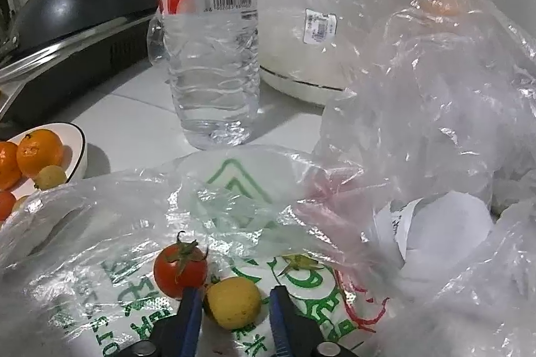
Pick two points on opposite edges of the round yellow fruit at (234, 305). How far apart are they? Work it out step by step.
Physical size ~ 2.3 cm
Edges: (226, 279), (242, 327)
Size in the image = sqrt((242 - 226)**2 + (327 - 279)**2) = 51 px
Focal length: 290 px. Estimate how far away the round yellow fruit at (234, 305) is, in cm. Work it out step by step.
Distance = focal length * physical size / size in the image = 290 * 2.3 / 51 = 13.1 cm
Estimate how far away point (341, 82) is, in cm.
21.5
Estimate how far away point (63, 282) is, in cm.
14.5
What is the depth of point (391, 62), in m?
0.102
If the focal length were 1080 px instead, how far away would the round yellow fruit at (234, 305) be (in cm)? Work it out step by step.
Distance = focal length * physical size / size in the image = 1080 * 2.3 / 51 = 48.7 cm
